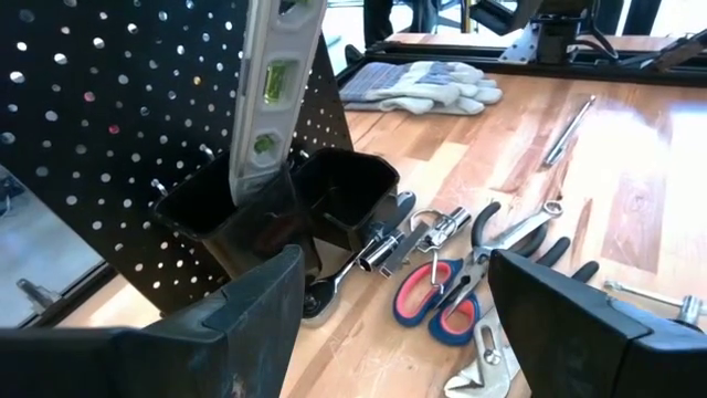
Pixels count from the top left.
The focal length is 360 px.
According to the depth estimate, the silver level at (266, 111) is 243mm from the camera.
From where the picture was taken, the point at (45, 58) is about 223mm away.
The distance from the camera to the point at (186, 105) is 303mm.
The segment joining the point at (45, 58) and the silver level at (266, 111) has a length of 139mm.
